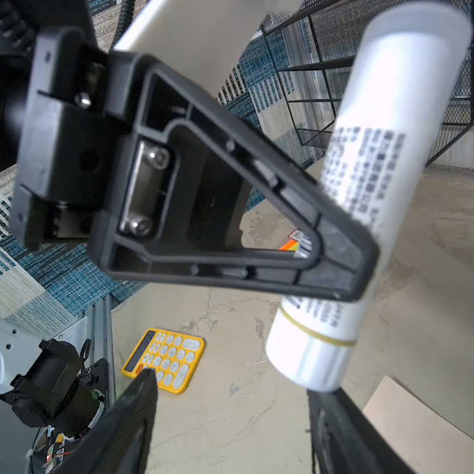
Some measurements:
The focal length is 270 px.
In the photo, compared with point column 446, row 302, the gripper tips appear lower.
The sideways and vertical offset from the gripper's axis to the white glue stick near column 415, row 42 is 4 centimeters right and 10 centimeters up.
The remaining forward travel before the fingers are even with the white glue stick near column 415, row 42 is 1 centimeter.
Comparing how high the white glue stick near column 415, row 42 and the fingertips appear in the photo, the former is higher.
